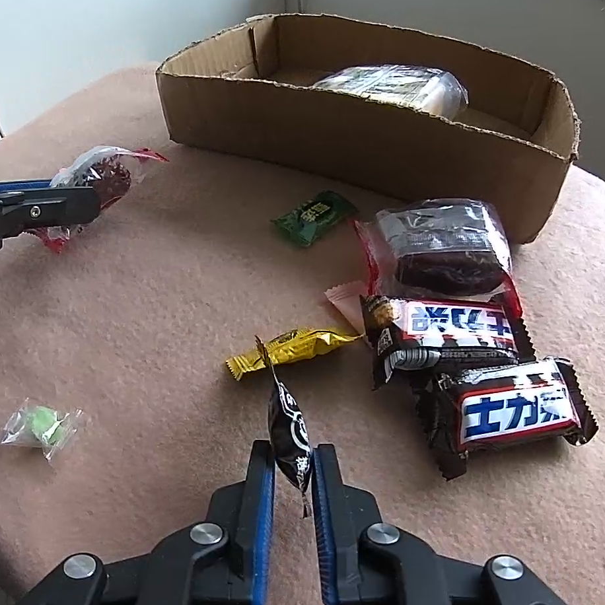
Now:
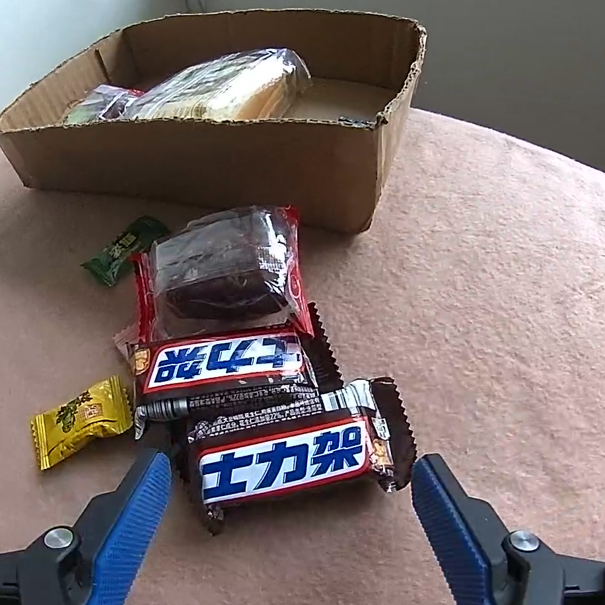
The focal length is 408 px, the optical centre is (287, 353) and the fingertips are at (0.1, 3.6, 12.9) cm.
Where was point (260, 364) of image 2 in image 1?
[489, 330]
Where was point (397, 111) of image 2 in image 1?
[574, 151]
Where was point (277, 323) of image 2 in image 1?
[485, 301]
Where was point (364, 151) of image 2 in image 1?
[555, 182]
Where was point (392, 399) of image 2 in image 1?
[570, 375]
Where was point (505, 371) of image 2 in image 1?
out of view
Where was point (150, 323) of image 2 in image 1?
[376, 283]
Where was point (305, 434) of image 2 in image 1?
[534, 388]
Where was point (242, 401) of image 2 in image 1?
[478, 359]
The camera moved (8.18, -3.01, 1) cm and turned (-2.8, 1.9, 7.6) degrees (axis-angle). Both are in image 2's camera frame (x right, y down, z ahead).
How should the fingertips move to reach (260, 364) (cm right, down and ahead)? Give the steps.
In image 1: (489, 330)
Lens distortion: too large to triangulate
Estimated depth ≈ 13.9 cm
Right of the camera = (x − centre x) × depth ÷ focal length = (260 − 287) × 13.9 ÷ 408 = -0.9 cm
Down from the camera = (y − centre y) × depth ÷ focal length = (364 − 353) × 13.9 ÷ 408 = 0.4 cm
Offset = (right, down, depth) − fingertips = (-0.9, 0.4, 13.9) − (0.1, 3.6, 12.9) = (-1.0, -3.2, 1.0) cm
Between the fingers? no
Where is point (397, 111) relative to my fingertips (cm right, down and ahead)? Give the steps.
In image 1: (574, 151)
Lens distortion: too large to triangulate
Estimated depth ≈ 14.5 cm
Right of the camera ≈ 4.7 cm
Down from the camera ≈ -10.2 cm
Offset = (right, down, depth) − fingertips = (4.7, -10.2, 14.5) − (0.1, 3.6, 12.9) = (4.6, -13.8, 1.6) cm
Between the fingers? no
